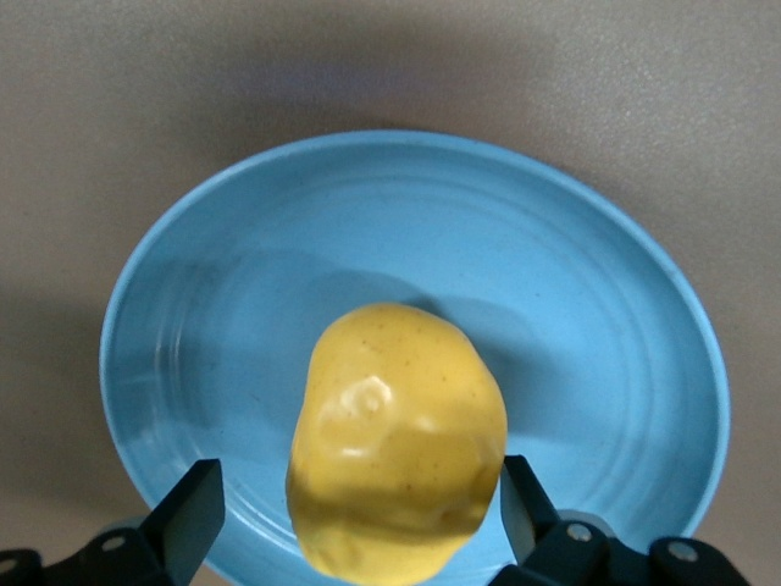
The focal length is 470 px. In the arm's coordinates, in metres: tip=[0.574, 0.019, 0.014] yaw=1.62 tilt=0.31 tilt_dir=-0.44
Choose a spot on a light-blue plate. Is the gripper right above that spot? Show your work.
Light-blue plate: at (590, 329)
Going straight down, the gripper lands at: (362, 466)
Offset right in the picture ≈ 0.070 m
Offset up in the picture ≈ 0.053 m
Picture right, in the arm's axes = (cos(yaw), sin(yaw)) = (cos(1.62), sin(1.62)) = (-0.049, 0.999)
Picture up, in the arm's axes = (-sin(yaw), cos(yaw)) = (-0.999, -0.049)
Move = offset right × picture right + offset up × picture up = 0.070 × (-0.049, 0.999) + 0.053 × (-0.999, -0.049) = (-0.056, 0.067) m
Target = tip + move = (0.574, 0.019) + (-0.056, 0.067) = (0.518, 0.086) m
Length of the move = √((-0.056)² + 0.067²) = 0.087 m
Lined up (within 0.02 m)? 0.087 ≥ 0.02, so no
